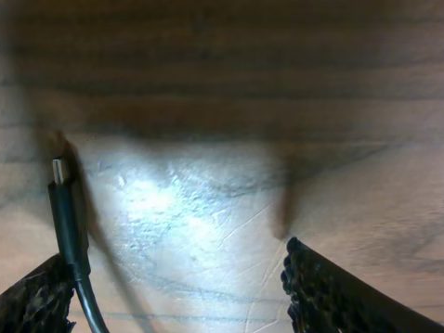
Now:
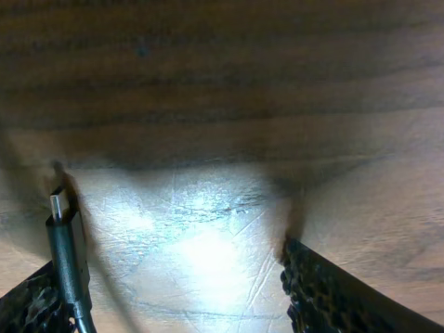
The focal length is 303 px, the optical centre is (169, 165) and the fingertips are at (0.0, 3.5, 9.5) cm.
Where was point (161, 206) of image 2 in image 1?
[163, 182]
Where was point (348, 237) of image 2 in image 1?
[362, 223]
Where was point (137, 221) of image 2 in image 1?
[140, 194]
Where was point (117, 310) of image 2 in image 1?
[117, 284]
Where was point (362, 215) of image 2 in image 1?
[376, 201]
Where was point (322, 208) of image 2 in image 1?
[340, 191]
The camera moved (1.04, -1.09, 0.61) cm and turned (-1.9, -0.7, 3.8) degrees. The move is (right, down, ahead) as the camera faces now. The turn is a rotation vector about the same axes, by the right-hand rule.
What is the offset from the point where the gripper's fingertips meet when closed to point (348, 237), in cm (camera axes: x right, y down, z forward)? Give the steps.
In image 1: (362, 223)
Lens distortion: small
Corrected for the turn = (362, 223) rotated by (1.9, 0.7, -3.8) degrees = (369, 200)
Parallax in y = 200 - 237 = -37 px
Pixels from centre = 200 - 165 = 35 px
Depth = (focal length * move down - pixels from centre * move ahead) / parallax = (303 * (-1.09) - 35 * 0.61) / (-37) = (-330.27 - 21.35) / (-37) = -351.62 / (-37) = 9.5 cm
Right of the camera = (x - centre x) * depth / focal length = (348 - 169) * 9.5 / 303 = 5.6 cm
Down from the camera = (y - centre y) * depth / focal length = (237 - 165) * 9.5 / 303 = 2.3 cm
From the fingertips = (right, down, depth) - fingertips = (5.6, 2.3, 9.5) - (0.0, 3.5, 9.5) = (5.6, -1.2, 0.0) cm
Between the fingers? no
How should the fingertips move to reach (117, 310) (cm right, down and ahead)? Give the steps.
In image 1: (117, 284)
Lens distortion: small
Corrected for the turn = (117, 284) rotated by (1.9, 0.7, -3.8) degrees = (129, 275)
Parallax in y = 275 - 310 = -35 px
Pixels from centre = 275 - 165 = 110 px
Depth = (focal length * move down - pixels from centre * move ahead) / parallax = (303 * (-1.09) - 110 * 0.61) / (-35) = (-330.27 - 67.1) / (-35) = -397.37 / (-35) = 11.4 cm
Right of the camera = (x - centre x) * depth / focal length = (117 - 169) * 11.4 / 303 = -2.0 cm
Down from the camera = (y - centre y) * depth / focal length = (310 - 165) * 11.4 / 303 = 5.5 cm
From the fingertips = (right, down, depth) - fingertips = (-2.0, 5.5, 11.4) - (0.0, 3.5, 9.5) = (-2.0, 2.0, 1.9) cm
Between the fingers? no
